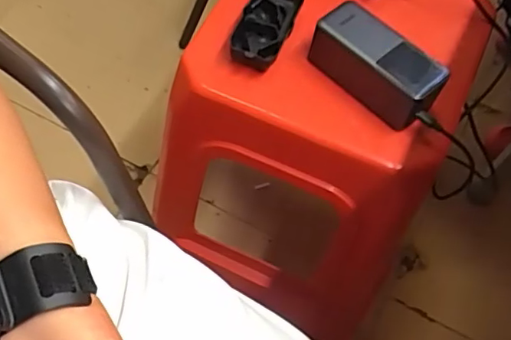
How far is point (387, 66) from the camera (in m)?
0.517
